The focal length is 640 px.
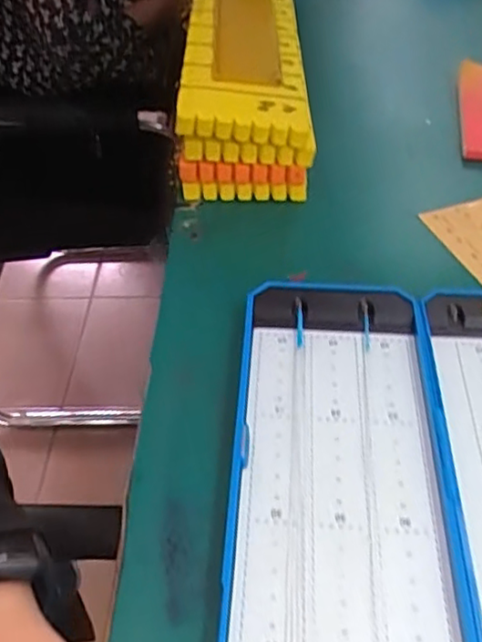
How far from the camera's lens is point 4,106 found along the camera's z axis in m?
0.824

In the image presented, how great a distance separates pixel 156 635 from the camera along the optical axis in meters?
0.235

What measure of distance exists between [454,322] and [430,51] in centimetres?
55.3

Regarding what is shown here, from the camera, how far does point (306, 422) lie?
0.291m

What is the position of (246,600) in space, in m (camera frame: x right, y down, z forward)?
(0.002, 0.102, 0.237)

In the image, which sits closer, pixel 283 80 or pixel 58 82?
pixel 283 80

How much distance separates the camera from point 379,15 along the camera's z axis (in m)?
0.750

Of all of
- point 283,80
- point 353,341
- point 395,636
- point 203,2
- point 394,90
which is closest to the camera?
point 395,636

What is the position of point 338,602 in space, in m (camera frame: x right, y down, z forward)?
(0.035, 0.103, 0.237)

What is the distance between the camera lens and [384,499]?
0.264m

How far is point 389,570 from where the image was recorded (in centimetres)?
24.4

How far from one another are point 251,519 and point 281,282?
0.445 ft

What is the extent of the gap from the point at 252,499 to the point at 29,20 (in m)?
0.664

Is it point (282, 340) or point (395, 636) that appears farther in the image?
point (282, 340)

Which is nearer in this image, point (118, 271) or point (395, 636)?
point (395, 636)

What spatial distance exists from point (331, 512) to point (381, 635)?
48 mm

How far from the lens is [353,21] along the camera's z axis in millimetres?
745

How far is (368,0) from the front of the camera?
0.742 meters

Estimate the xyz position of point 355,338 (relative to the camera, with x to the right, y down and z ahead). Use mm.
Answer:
(58, 9, 326)

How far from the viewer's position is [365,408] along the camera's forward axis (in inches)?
11.61

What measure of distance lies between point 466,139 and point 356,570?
0.321 meters

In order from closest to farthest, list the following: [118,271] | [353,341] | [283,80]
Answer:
[353,341]
[283,80]
[118,271]

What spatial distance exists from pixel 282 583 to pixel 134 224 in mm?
762
